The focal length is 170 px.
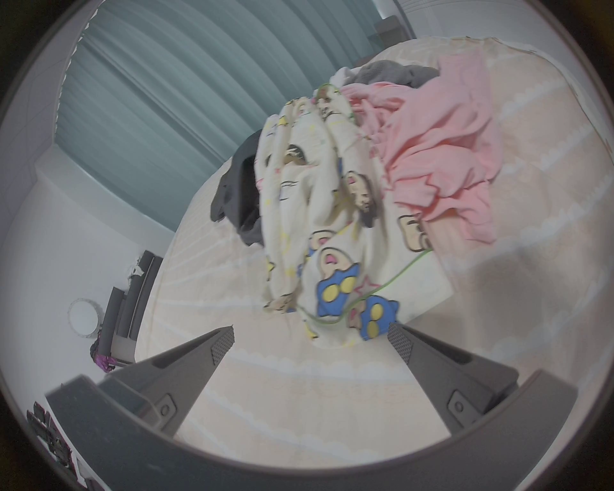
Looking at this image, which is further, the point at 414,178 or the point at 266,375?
the point at 266,375

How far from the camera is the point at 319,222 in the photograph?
5.47 inches

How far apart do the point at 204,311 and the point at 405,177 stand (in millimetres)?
387

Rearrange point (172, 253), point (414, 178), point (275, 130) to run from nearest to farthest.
point (414, 178) < point (275, 130) < point (172, 253)

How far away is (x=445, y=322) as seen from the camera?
0.310ft

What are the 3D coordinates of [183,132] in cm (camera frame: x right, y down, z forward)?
(-107.7, -98.8, 106.1)

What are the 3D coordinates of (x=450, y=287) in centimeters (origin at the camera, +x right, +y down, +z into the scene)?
(11.4, 3.3, 10.3)

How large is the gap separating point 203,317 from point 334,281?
0.981ft

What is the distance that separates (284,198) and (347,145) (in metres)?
0.08

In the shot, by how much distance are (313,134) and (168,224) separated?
279.6 cm

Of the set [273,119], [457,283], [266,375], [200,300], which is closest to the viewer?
[457,283]

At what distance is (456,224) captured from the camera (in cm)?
11.7

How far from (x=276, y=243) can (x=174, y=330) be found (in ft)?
1.46

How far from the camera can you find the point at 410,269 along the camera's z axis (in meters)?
0.13

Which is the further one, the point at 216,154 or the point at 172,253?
the point at 216,154

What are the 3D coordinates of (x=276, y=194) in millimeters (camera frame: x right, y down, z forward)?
(-32, -53, 166)

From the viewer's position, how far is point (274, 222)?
16.0 centimetres

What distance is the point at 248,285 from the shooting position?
0.24 metres

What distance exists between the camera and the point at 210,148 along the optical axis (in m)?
1.23

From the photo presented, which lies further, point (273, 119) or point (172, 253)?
point (172, 253)

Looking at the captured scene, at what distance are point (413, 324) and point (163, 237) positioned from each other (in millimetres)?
2940

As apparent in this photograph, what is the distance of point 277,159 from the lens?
179mm

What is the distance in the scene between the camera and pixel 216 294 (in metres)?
0.29
